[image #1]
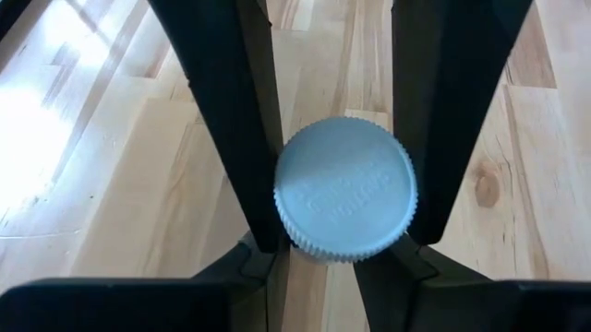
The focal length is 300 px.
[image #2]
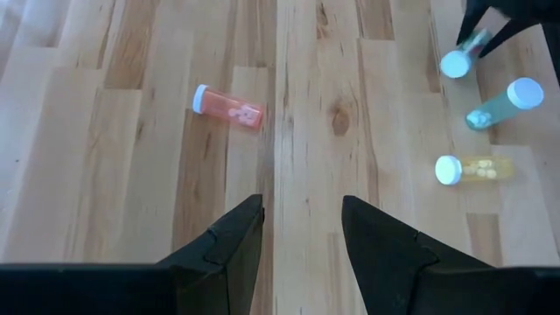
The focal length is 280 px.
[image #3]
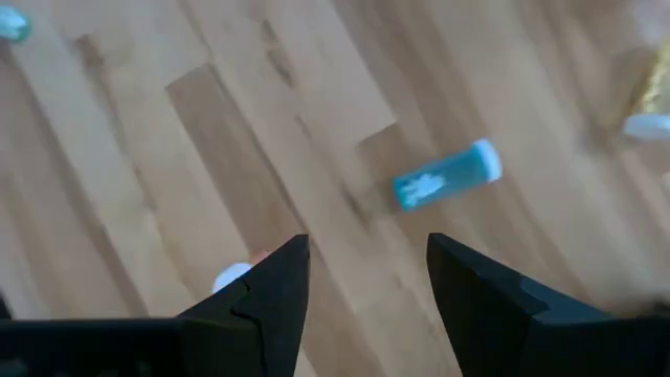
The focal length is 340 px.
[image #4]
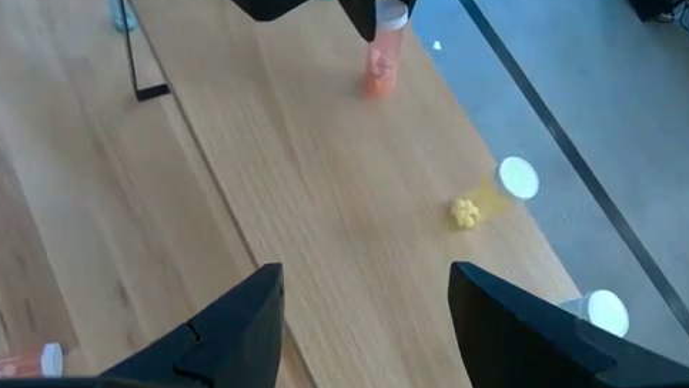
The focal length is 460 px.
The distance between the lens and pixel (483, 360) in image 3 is 7.4 centimeters.
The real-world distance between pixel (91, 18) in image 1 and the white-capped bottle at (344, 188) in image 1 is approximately 37.9 centimeters.
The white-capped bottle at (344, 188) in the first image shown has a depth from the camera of 6.6 centimeters.
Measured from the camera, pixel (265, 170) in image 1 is 6.3 centimeters away.
